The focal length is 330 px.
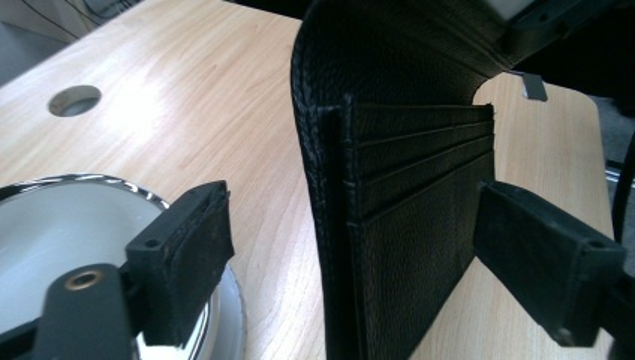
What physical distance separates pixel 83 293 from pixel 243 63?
36.0cm

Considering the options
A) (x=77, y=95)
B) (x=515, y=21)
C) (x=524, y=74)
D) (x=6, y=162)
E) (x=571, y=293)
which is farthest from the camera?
(x=524, y=74)

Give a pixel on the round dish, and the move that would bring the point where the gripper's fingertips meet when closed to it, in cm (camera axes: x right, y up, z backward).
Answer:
[45, 225], offset (-13.6, -1.4, -3.6)

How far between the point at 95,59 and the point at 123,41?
0.043 m

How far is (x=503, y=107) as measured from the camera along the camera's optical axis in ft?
1.141

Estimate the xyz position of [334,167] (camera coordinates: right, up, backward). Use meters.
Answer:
(0.004, 0.003, -0.072)

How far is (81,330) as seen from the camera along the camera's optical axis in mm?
52

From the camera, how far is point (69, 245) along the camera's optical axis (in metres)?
0.163

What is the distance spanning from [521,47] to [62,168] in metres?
0.349

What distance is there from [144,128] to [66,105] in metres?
0.095

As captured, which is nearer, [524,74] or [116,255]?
[116,255]

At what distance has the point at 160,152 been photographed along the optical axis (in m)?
0.298

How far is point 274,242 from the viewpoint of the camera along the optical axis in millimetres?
249

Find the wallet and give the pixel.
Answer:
[405, 186]

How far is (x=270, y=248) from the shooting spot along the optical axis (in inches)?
9.70

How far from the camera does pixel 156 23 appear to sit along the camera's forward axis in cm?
42.7

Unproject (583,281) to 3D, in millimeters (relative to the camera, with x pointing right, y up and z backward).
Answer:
(54, -21, -66)

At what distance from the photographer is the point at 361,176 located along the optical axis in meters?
0.074
